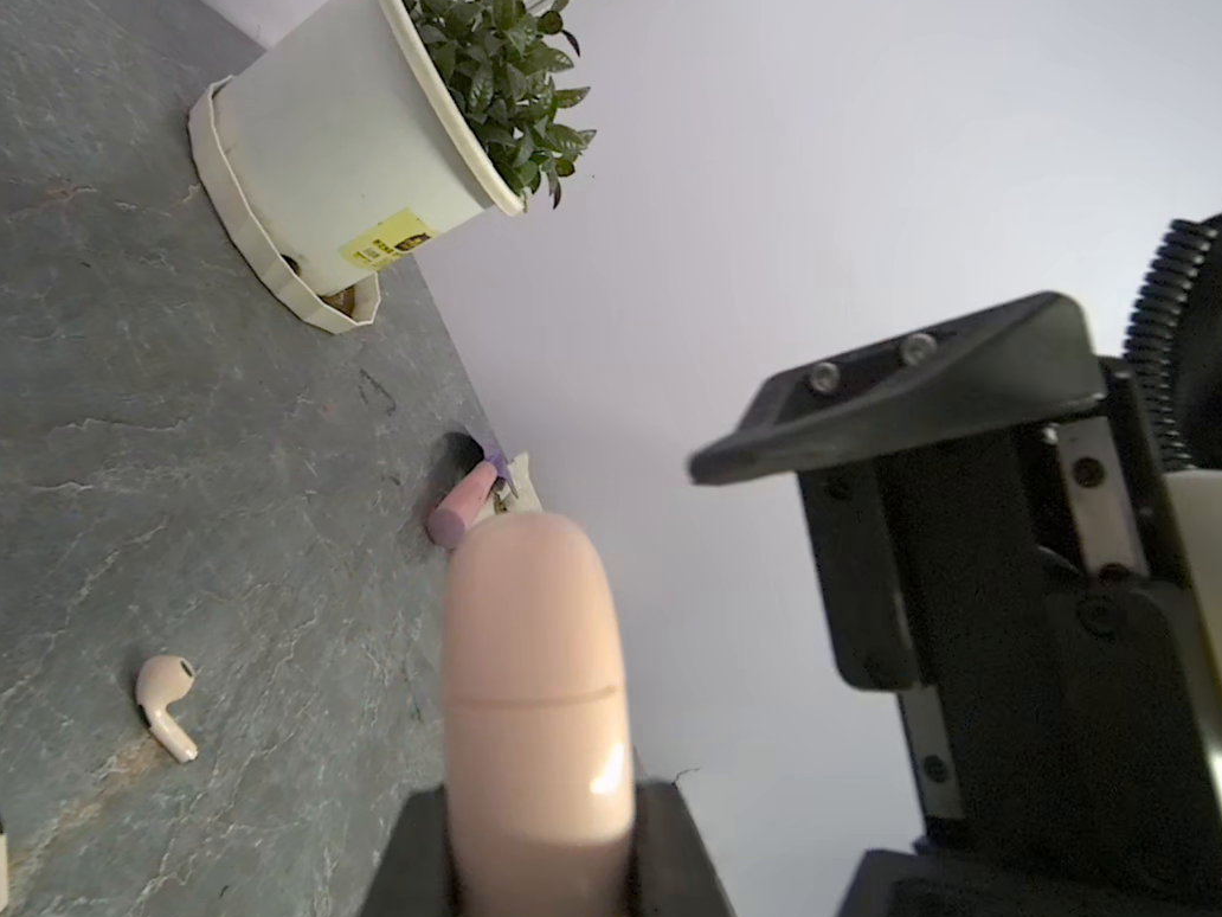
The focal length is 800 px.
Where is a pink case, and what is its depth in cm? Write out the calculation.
Position in the image: (535, 705)
Edges: (444, 729), (629, 718)
Size in pixels = √((629 − 444)² + (729 − 718)²) = 185 px
True size ≈ 1.9 cm
Distance from the camera = focal length × true size ÷ size in pixels = 800 × 1.9 ÷ 185 = 8.2 cm
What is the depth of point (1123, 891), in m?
0.131
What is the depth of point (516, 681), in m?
0.081
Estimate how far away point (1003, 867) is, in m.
0.151
